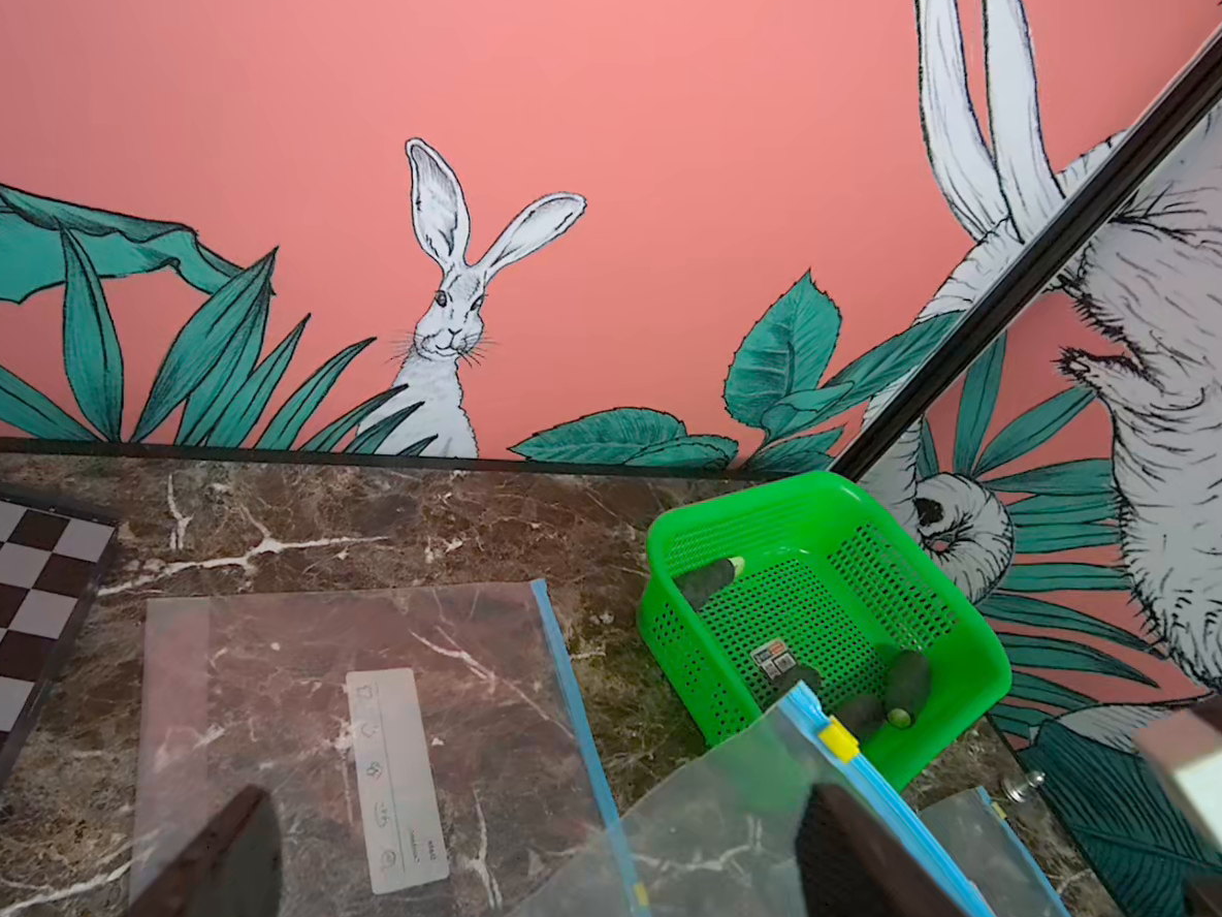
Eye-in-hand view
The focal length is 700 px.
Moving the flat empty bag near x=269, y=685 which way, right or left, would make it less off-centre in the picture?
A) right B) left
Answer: A) right
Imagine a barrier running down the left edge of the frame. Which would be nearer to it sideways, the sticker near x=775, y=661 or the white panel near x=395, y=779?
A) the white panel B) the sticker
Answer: A) the white panel
